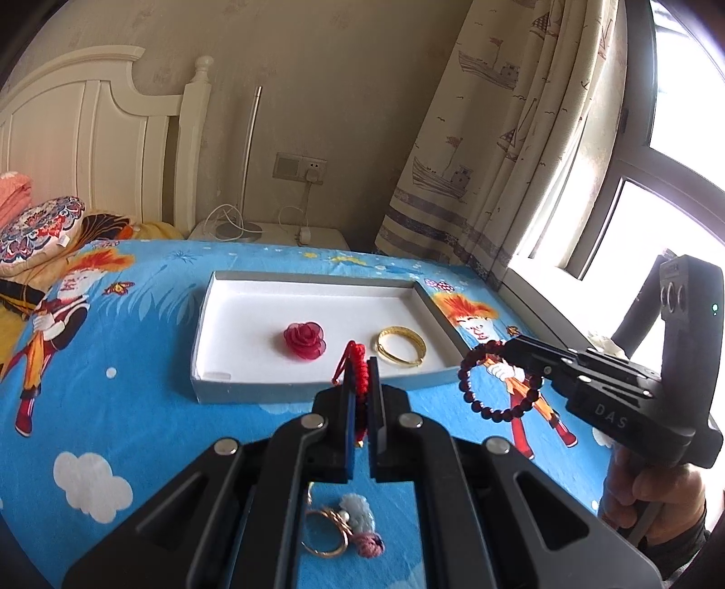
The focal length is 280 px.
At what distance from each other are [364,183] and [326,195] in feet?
0.482

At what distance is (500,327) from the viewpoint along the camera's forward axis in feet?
1.465

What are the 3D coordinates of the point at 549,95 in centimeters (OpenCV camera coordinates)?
(39.4, -42.4, 36.5)

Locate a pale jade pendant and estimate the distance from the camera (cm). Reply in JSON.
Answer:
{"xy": [360, 514], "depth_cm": 15.6}

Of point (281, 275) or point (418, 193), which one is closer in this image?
point (281, 275)

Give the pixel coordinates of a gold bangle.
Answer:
(401, 345)

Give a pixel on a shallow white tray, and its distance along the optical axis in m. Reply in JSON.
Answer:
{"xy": [236, 313], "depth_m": 0.306}

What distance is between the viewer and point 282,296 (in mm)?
358

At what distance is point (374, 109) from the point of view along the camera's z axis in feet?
2.624

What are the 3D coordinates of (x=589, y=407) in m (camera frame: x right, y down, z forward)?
(0.106, 0.051, 0.090)

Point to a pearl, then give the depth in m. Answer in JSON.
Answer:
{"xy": [327, 533], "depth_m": 0.147}

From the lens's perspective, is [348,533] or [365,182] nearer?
[348,533]

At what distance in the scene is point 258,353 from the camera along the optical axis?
0.887 ft

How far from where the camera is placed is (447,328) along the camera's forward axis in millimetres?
357

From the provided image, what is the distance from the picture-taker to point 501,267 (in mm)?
547

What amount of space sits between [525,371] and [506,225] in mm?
459

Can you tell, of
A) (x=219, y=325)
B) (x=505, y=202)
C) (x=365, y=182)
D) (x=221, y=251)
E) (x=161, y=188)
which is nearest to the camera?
(x=219, y=325)

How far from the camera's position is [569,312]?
424 millimetres

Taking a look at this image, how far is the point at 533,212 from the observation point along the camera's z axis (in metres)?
0.460

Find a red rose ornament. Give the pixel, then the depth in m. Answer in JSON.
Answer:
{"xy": [305, 340], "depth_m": 0.275}

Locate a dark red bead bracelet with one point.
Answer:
(499, 385)

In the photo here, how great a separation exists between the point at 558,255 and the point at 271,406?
867 mm

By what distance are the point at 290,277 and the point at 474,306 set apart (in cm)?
32.9
